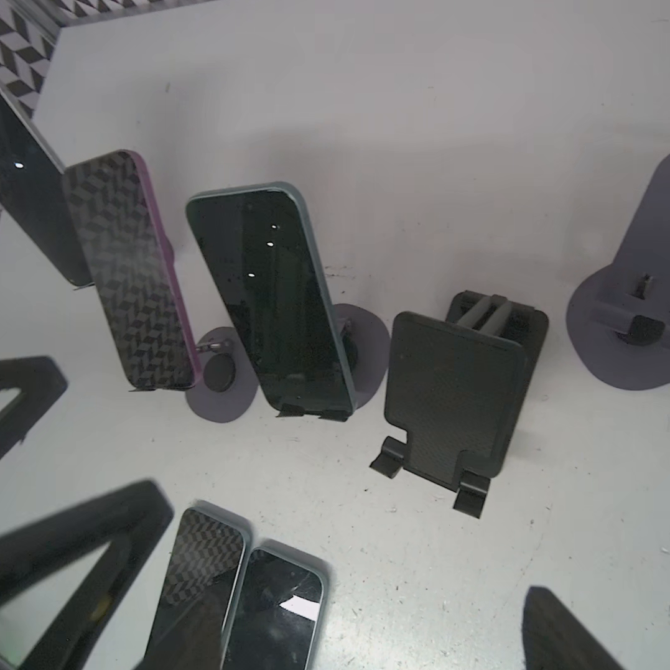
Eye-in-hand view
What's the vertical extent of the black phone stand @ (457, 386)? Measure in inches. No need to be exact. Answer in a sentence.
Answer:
In this pose, the height of the black phone stand @ (457, 386) is 4 inches.
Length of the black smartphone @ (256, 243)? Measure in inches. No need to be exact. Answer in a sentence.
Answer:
The actual length of the black smartphone @ (256, 243) is close to 6 inches.
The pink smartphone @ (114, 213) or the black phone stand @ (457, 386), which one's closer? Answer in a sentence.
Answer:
The nearer to the camera, of the black phone stand @ (457, 386) and the pink smartphone @ (114, 213), is the black phone stand.
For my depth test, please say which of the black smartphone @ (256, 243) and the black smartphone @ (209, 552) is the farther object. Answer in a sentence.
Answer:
Between the black smartphone @ (256, 243) and the black smartphone @ (209, 552), the one lying at greater depth is the black smartphone @ (209, 552).
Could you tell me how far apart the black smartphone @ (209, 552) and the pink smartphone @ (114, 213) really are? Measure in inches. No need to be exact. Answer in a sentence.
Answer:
The distance separating the black smartphone @ (209, 552) and the pink smartphone @ (114, 213) is roughly 10 inches.
